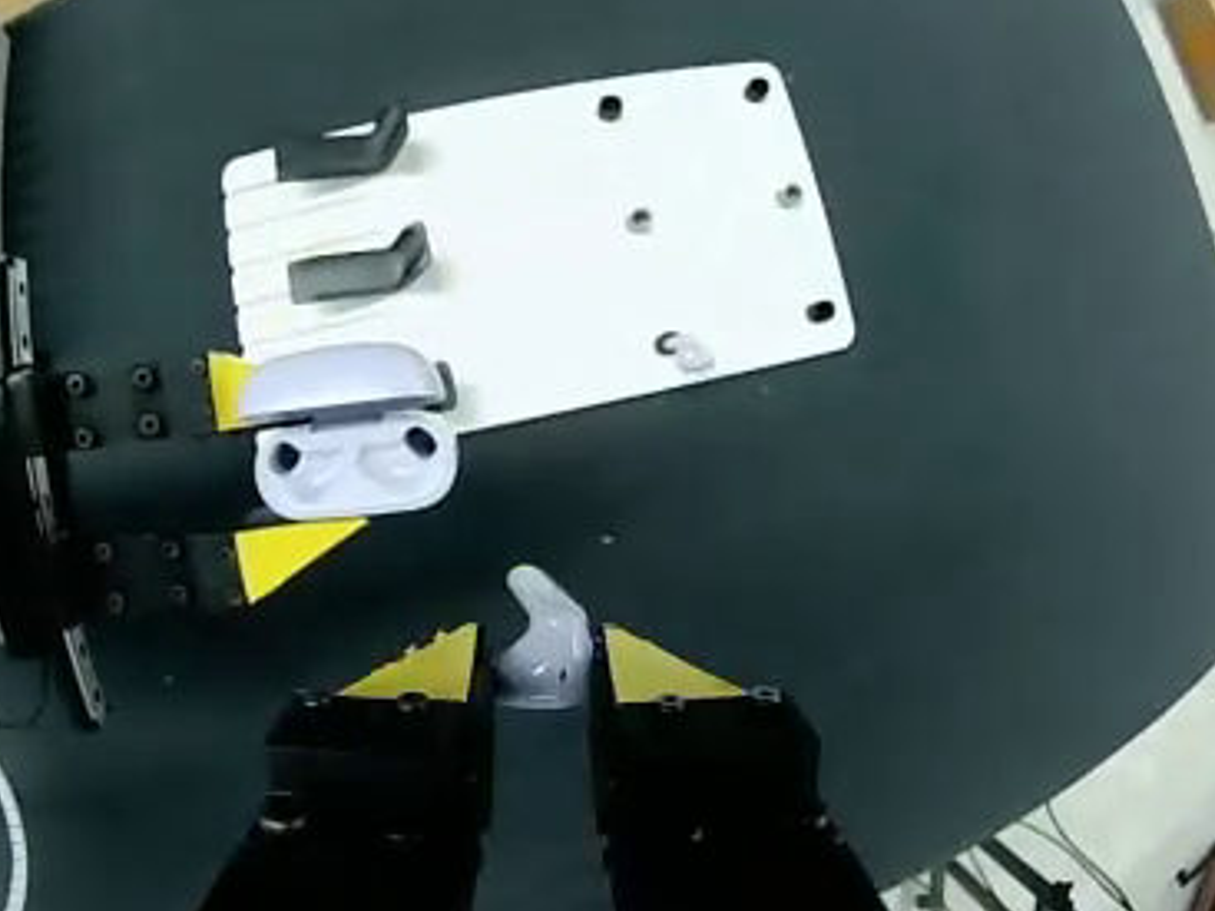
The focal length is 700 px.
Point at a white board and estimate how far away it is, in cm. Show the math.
Pixel: (614, 216)
Endpoints: (498, 99), (565, 414)
Size in pixels = √((565 - 498)² + (414 - 99)²) = 322 px
Physical size ≈ 16.0 cm
Depth = focal length · physical size / size in pixels = 700 · 16.0 / 322 = 34.8 cm
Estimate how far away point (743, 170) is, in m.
0.335
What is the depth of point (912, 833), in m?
0.319
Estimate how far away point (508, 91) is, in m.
0.343
